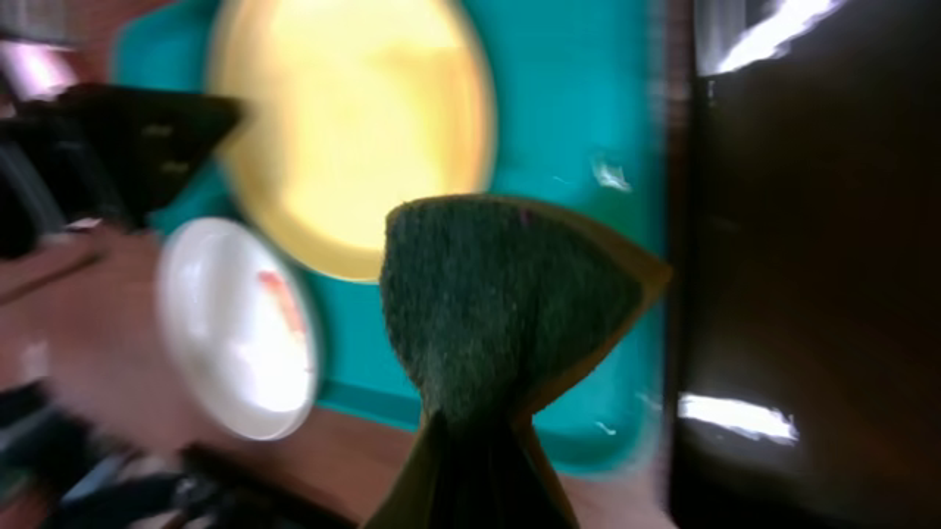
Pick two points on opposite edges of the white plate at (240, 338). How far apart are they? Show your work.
Actual size ≈ 18.7 cm
Edge pixels: (187, 225), (290, 432)
Apparent size = √((290 - 187)² + (432 - 225)²) = 231 px
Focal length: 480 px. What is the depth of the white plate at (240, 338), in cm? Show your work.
Depth = focal length × actual size / apparent size = 480 × 18.7 / 231 = 38.9 cm
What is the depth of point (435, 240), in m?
0.096
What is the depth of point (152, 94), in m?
0.263
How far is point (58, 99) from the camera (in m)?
0.228
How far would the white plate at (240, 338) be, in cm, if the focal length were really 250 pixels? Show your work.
Depth = focal length × actual size / apparent size = 250 × 18.7 / 231 = 20.2 cm
